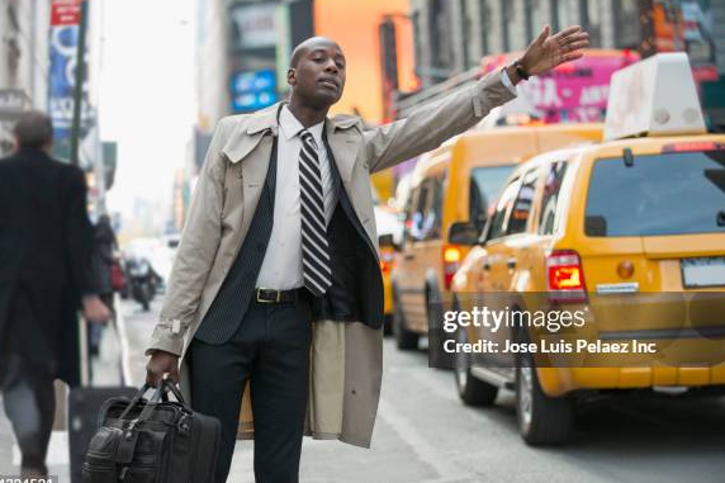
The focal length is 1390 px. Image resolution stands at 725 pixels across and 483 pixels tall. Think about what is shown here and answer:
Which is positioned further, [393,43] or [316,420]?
[393,43]

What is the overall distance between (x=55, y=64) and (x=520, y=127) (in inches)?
661

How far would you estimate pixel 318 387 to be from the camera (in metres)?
4.70

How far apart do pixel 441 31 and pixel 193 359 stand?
53.8 metres

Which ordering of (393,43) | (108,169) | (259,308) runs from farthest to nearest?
1. (393,43)
2. (108,169)
3. (259,308)

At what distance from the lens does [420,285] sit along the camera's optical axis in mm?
15173

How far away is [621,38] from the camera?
128 ft

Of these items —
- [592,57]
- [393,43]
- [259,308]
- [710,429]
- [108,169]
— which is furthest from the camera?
[393,43]

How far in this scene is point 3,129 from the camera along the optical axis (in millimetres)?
22612

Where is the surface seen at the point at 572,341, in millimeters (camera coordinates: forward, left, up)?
(7311, -1104, -527)

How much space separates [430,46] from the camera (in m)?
59.5

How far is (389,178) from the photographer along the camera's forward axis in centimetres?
5935

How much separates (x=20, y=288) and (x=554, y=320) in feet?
8.86

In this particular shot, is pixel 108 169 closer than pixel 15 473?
No

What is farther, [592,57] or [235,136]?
[592,57]

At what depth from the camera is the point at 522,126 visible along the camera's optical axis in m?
14.5

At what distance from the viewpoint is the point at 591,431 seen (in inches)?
363

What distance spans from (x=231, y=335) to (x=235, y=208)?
419mm

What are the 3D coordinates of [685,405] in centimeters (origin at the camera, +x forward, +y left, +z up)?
(1034, -240, -122)

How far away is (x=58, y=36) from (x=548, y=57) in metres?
26.2

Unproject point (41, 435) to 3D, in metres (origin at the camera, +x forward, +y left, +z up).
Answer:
(6.51, 1.51, -0.91)

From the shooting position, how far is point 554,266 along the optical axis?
772 centimetres

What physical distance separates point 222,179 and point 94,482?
3.60ft
